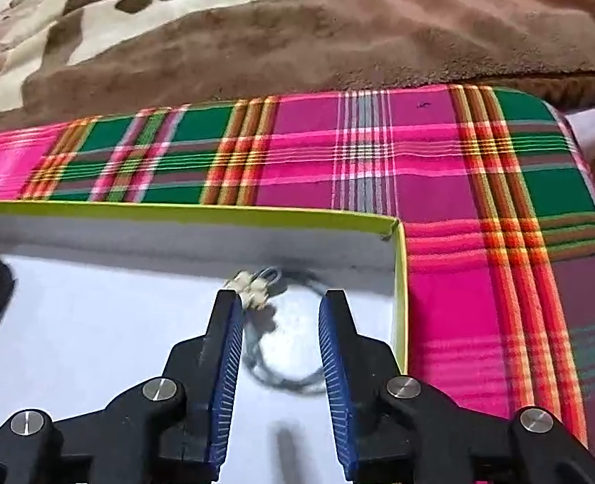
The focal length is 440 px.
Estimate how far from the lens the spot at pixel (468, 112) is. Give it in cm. ~24.6 cm
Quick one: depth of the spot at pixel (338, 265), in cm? ~18.3 cm
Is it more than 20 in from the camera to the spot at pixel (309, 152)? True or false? False
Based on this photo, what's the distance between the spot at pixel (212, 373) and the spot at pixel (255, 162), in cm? ~17.5 cm
